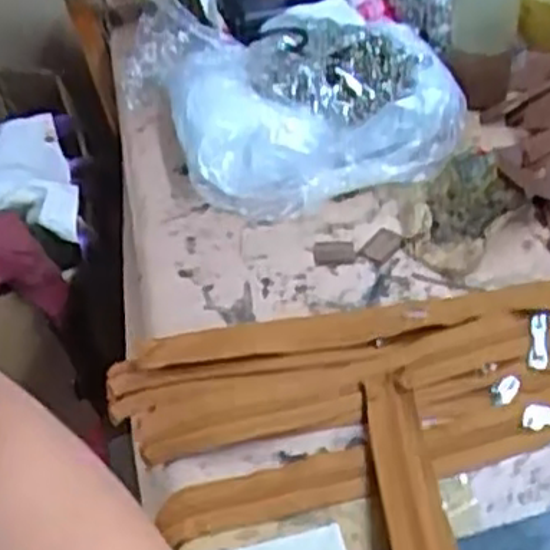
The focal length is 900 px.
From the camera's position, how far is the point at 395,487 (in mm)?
458

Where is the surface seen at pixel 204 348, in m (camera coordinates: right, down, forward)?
(-0.042, 0.044, 0.540)

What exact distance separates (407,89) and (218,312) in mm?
217

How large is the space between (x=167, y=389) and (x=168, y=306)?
0.246 ft

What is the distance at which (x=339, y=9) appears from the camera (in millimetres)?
704

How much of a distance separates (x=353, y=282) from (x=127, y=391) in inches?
6.36

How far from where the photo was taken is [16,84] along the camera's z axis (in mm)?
1010

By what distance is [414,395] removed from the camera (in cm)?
50.5

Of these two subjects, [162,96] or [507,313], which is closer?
[507,313]

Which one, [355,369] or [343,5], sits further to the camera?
[343,5]

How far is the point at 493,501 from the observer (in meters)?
0.470

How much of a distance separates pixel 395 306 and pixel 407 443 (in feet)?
0.335

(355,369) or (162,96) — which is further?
(162,96)

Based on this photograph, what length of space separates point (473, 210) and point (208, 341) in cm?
19.7

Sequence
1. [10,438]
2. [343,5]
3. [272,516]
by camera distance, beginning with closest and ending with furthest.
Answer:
[10,438] < [272,516] < [343,5]

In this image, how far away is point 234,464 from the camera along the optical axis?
0.492m

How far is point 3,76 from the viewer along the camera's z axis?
1018mm

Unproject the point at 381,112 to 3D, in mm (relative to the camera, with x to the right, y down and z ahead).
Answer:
(75, -115, 636)

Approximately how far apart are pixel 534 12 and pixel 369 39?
0.161m

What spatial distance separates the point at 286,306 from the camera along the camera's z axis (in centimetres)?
57.5

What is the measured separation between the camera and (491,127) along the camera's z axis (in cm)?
69.8

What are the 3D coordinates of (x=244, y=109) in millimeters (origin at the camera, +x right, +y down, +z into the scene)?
(-22, -119, 642)

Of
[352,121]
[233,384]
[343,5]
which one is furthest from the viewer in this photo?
[343,5]
